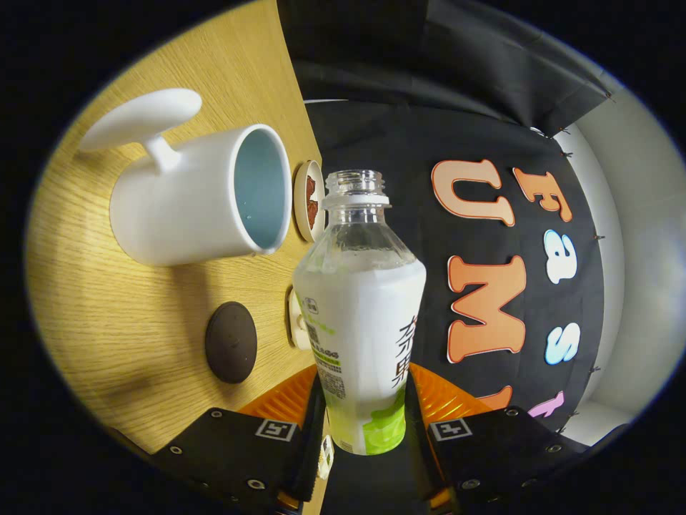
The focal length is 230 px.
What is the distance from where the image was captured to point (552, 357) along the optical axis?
50.6 cm

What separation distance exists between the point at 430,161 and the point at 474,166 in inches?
6.90

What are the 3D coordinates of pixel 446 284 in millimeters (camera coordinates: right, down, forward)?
(274, 81, 578)

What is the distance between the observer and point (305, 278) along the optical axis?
8.6 cm

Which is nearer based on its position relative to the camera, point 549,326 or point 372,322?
point 372,322

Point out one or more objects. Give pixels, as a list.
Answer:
- small round light-rimmed disc [309,200]
- clear plastic bottle [360,308]
- dark brown round coaster [231,342]
- white ceramic cup [189,203]

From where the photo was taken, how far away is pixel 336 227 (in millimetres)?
96

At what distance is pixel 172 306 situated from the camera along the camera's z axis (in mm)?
109

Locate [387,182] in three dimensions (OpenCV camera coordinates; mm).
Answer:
(133, -269, 683)

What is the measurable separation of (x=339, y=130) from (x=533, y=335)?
105.5 centimetres

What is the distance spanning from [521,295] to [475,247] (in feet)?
0.78

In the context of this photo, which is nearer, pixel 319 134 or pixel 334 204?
pixel 334 204

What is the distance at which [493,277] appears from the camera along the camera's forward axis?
0.57 m

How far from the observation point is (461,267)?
1.912 feet

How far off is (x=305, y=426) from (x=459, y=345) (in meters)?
0.60

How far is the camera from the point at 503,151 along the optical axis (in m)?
0.71

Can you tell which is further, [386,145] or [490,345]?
[386,145]

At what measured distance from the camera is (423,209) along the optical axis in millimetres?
646
